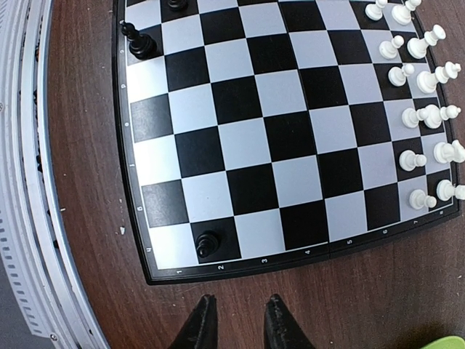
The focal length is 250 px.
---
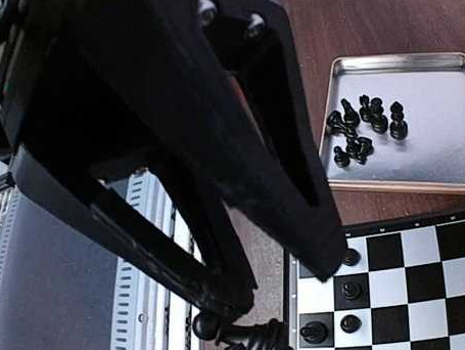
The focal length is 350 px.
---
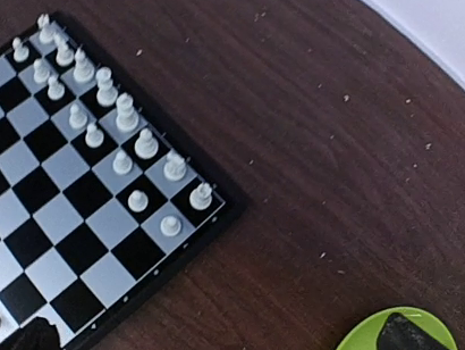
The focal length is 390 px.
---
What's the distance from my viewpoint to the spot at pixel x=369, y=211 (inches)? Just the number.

14.1

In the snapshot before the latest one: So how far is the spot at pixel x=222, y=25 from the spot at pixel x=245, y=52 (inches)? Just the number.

0.7

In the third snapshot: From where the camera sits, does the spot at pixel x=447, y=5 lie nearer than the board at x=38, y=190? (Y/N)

N.

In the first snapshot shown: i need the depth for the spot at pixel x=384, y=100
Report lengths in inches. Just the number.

6.3

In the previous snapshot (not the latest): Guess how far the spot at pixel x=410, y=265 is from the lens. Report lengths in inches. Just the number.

10.1

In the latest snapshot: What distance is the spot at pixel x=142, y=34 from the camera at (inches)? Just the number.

15.0

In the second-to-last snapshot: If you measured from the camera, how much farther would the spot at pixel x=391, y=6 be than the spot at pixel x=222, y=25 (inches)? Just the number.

13.3

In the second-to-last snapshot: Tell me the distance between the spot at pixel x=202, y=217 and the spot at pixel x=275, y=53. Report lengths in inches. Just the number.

2.1

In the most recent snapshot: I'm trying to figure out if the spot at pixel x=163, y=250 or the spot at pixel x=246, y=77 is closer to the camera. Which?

spot at pixel x=163, y=250

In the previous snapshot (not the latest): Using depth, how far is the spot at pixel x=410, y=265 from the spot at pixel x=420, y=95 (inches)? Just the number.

7.5

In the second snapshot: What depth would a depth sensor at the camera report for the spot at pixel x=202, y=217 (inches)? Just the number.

4.3

